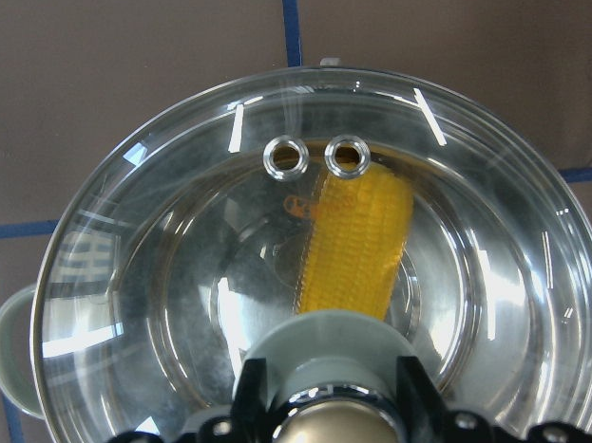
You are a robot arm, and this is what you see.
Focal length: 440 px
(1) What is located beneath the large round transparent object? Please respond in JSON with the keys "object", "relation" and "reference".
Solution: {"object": "yellow item resembling an ear of corn", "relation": "under", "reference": "transparent round lid"}
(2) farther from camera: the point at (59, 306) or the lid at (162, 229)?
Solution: lid at (162, 229)
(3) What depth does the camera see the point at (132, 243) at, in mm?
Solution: 203
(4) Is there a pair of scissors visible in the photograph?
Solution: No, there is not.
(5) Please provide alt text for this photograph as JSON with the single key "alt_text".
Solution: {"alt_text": "View from above of a robot gripper at a clear round lid, with a yellow corn-like item visible through it, on a brown surface with blue lines."}
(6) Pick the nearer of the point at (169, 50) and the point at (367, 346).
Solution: point at (367, 346)
